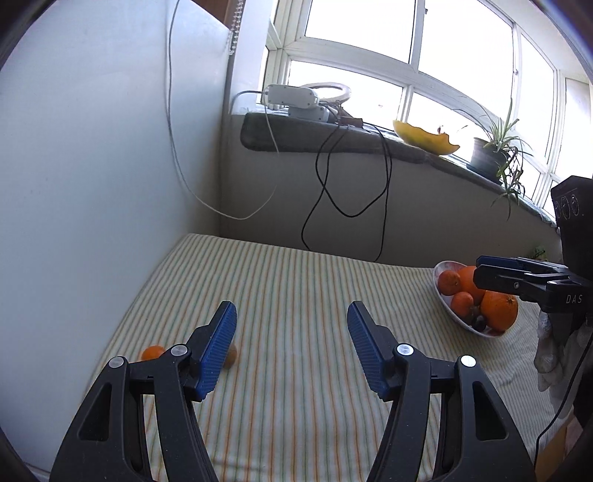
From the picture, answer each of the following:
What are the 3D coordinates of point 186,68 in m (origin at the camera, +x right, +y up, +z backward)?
(-0.151, 0.254, -0.224)

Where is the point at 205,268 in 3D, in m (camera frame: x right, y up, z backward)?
(-0.122, -0.031, -0.303)

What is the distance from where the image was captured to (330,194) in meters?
0.504

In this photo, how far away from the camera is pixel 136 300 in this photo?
0.232m

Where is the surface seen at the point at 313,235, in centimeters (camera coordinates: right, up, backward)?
(5.3, 2.7, -56.5)

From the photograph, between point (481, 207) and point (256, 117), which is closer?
point (256, 117)

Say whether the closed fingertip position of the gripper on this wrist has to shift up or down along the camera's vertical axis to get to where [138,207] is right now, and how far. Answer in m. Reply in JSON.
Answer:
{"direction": "up", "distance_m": 0.081}

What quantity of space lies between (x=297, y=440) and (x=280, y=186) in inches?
18.43

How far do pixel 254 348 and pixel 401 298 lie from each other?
0.730 ft

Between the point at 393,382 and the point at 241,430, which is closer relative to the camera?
the point at 393,382

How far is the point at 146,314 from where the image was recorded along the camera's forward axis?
0.220 m

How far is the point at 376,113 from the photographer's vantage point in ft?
3.442

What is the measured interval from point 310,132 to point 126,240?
0.394 metres

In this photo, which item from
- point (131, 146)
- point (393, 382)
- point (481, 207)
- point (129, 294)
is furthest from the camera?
point (481, 207)

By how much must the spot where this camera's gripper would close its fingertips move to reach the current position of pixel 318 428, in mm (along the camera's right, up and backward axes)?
(23, -125, -22)

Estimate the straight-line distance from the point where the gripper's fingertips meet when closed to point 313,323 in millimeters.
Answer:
141

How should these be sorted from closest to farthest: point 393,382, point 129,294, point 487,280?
point 393,382 → point 487,280 → point 129,294

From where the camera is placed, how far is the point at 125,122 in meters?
0.159

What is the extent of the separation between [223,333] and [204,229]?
41.0 cm

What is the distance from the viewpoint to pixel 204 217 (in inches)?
17.86

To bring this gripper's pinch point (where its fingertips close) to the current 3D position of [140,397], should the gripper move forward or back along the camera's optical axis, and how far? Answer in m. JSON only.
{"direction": "back", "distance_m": 0.074}

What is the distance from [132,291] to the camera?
22.8 centimetres

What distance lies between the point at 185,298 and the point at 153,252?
0.086m

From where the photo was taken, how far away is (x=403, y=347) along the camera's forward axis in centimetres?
7.3

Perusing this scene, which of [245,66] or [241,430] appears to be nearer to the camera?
[241,430]

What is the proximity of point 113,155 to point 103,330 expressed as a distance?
0.181m

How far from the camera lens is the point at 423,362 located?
0.064 m
